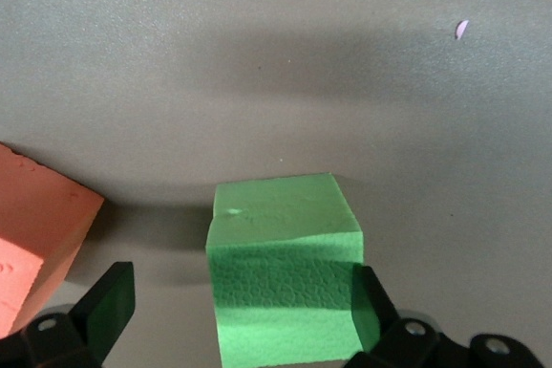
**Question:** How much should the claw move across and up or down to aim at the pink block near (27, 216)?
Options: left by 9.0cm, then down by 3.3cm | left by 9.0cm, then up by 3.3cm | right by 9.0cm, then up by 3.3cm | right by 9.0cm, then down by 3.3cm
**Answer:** left by 9.0cm, then up by 3.3cm

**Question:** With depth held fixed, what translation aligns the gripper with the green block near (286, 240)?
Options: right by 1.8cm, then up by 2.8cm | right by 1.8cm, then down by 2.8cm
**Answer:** right by 1.8cm, then up by 2.8cm

